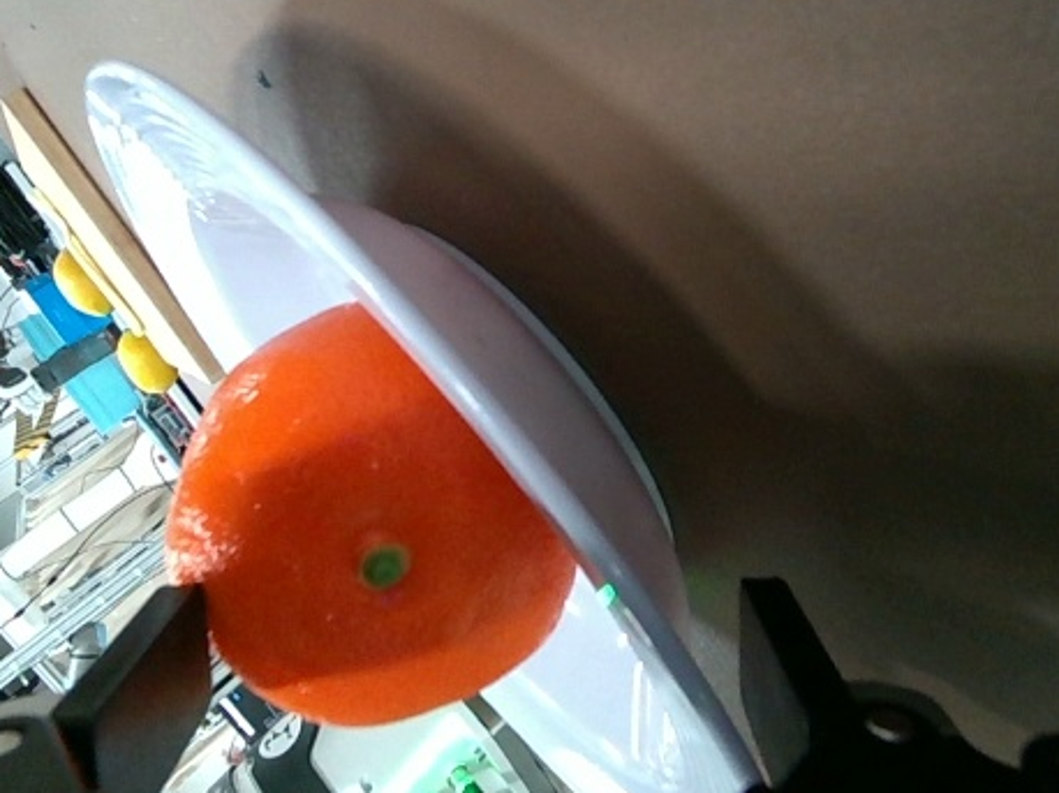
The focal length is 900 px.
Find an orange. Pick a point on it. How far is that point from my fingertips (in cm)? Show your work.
Where the fingertips would meet: pixel (476, 593), depth ≈ 16.4 cm
Orange: pixel (373, 562), depth ≈ 14.0 cm
Ahead = object depth - fingertip depth = 14.0 - 16.4 = -2.4 cm
Right of the fingertips ≈ -1.5 cm
Down from the fingertips ≈ -1.3 cm
Straight-line distance = sqrt(ahead^2 + right^2 + down^2) = sqrt((-2.4)^2 + (-1.5)^2 + (-1.3)^2) = 3.1 cm
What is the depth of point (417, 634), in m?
0.14
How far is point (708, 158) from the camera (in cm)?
10.5
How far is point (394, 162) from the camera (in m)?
0.18
